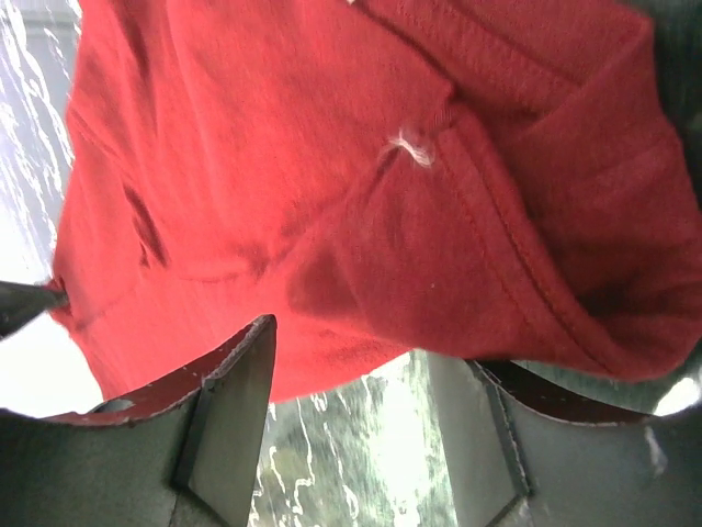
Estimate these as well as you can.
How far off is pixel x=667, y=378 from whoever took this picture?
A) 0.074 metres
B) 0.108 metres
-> B)
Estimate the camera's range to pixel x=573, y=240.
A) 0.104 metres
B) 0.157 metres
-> A)
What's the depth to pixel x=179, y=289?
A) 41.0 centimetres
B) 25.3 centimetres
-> B)
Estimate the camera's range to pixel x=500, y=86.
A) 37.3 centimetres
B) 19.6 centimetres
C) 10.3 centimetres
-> C)
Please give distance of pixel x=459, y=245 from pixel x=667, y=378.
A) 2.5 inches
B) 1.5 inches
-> A)
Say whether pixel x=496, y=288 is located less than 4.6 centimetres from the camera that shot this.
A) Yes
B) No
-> B)
